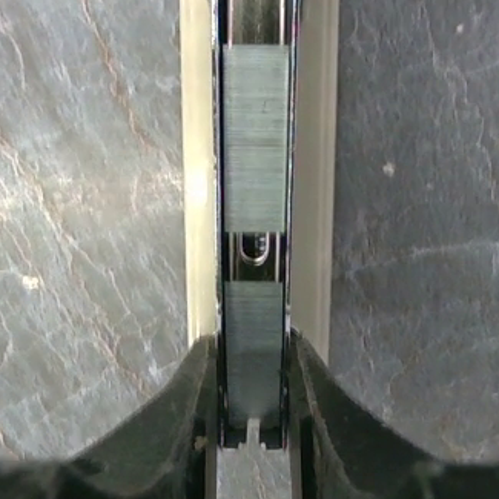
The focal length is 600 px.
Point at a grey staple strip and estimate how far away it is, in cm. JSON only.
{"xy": [255, 69], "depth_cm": 10.7}
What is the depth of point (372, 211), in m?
0.15
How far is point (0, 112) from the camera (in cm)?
14.2
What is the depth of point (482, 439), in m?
0.17
